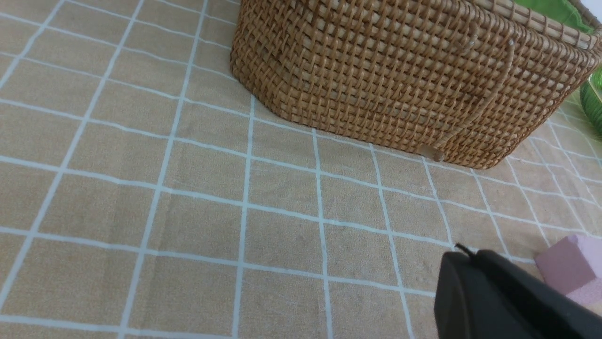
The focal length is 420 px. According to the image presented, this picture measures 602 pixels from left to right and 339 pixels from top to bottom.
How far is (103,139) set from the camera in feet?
0.81

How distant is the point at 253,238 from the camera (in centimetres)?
23.9

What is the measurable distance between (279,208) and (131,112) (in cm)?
11.1

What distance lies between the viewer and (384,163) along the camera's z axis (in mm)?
332

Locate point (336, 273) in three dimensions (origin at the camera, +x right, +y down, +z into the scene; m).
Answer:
(0.018, 0.057, 0.244)

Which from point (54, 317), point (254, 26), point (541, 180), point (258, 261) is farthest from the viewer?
point (541, 180)

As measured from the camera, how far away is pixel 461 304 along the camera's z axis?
3.61 inches

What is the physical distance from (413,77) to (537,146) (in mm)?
266

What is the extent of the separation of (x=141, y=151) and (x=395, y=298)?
0.563 feet

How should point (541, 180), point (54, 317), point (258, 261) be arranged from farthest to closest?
point (541, 180) → point (258, 261) → point (54, 317)

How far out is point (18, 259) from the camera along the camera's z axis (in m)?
0.18

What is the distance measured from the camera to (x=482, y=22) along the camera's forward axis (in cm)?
25.5

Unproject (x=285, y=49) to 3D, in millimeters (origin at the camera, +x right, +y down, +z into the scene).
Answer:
(-13, -83, 283)

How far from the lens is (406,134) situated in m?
0.33

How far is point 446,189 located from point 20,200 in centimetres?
28.6

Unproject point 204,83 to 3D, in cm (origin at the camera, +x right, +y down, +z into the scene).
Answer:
(-7.4, -6.8, 31.6)

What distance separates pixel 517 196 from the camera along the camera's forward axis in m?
0.38

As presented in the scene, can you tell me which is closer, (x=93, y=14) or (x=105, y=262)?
(x=105, y=262)

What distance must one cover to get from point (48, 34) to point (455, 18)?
0.27 meters

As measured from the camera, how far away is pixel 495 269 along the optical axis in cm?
10.3

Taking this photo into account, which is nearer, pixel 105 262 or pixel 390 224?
pixel 105 262

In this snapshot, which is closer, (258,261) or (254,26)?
(258,261)

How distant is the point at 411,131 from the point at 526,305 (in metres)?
0.24
